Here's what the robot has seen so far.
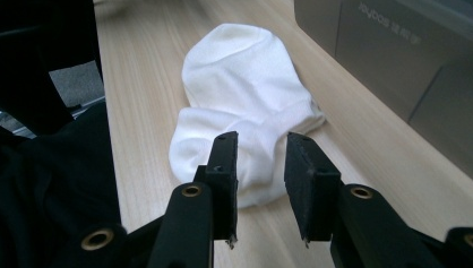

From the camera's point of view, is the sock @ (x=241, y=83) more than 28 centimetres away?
no
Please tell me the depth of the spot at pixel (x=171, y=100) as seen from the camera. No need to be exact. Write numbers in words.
twenty-one centimetres
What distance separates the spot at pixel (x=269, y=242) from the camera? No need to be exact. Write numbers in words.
fourteen centimetres
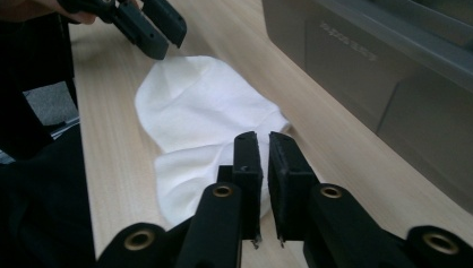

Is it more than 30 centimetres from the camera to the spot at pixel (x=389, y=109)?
no
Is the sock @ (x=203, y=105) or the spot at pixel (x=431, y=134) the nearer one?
the spot at pixel (x=431, y=134)
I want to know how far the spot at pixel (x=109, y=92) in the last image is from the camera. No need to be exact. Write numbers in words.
twenty-four centimetres
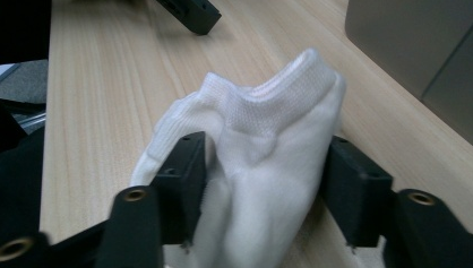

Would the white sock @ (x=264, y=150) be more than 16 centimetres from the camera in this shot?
no
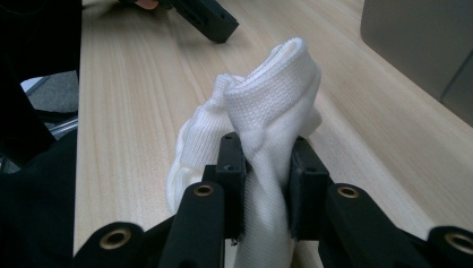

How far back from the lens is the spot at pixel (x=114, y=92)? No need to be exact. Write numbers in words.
seventeen centimetres
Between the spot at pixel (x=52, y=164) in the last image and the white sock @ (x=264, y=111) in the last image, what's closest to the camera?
the white sock @ (x=264, y=111) in the last image
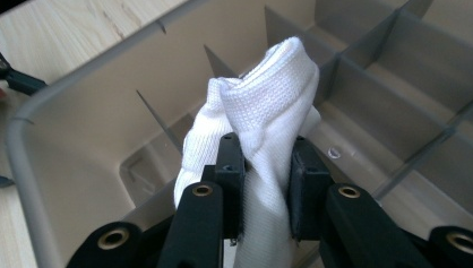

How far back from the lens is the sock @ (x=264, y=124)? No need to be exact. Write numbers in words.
nine centimetres
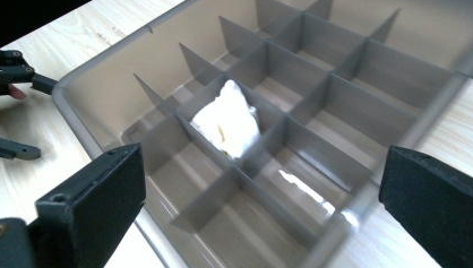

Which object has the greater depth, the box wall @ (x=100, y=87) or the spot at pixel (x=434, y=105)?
the box wall @ (x=100, y=87)
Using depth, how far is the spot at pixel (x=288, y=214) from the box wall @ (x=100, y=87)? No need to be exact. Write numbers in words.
twenty centimetres
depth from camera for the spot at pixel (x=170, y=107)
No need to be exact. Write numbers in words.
twenty-two centimetres
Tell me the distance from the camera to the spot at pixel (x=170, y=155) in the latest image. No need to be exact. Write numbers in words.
twenty-four centimetres
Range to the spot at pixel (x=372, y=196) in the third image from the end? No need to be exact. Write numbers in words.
eleven centimetres
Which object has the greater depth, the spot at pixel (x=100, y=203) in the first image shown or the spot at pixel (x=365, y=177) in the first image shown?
the spot at pixel (x=100, y=203) in the first image shown
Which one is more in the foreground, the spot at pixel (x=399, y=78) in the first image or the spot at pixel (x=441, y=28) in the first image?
the spot at pixel (x=441, y=28) in the first image
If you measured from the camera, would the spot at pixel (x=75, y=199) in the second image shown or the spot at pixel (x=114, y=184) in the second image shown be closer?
the spot at pixel (x=114, y=184) in the second image shown
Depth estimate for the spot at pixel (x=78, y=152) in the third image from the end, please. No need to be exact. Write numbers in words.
fifteen centimetres
